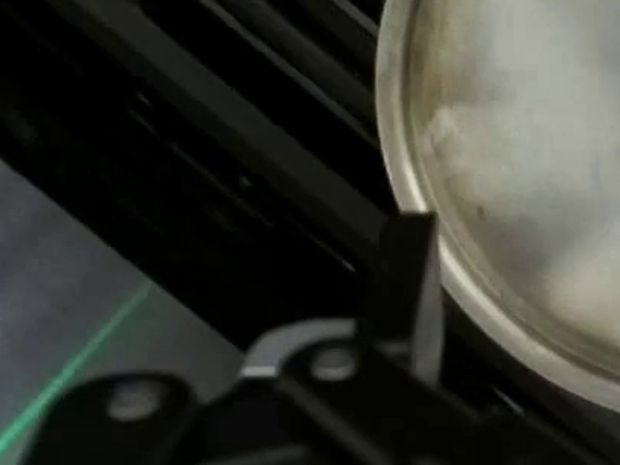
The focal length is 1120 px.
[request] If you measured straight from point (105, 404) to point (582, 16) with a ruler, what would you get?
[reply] 18.1 centimeters
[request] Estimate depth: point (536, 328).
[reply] 28.0 centimeters
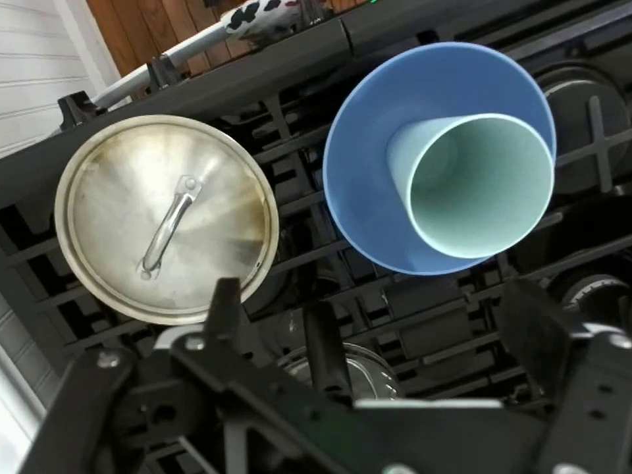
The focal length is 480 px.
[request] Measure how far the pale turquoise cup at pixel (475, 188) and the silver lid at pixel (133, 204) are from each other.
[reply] 28.1 centimeters
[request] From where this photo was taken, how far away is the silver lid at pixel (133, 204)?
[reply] 41.1 centimeters
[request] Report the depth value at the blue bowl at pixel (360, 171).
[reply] 39.2 centimeters
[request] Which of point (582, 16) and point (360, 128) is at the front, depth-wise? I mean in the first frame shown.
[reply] point (582, 16)
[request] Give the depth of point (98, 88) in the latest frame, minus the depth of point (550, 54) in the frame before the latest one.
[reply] 86.6 centimeters
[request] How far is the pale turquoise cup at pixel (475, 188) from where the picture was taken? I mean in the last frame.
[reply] 37.0 centimeters
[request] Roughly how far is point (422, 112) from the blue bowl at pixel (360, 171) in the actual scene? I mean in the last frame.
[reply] 6.8 centimeters
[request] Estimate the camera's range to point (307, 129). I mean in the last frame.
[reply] 41.6 centimeters
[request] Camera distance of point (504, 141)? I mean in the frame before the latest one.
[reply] 27.6 centimeters
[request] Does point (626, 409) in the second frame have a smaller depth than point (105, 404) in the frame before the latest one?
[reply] yep
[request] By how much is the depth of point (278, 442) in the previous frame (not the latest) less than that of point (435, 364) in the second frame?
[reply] 40.8 centimeters
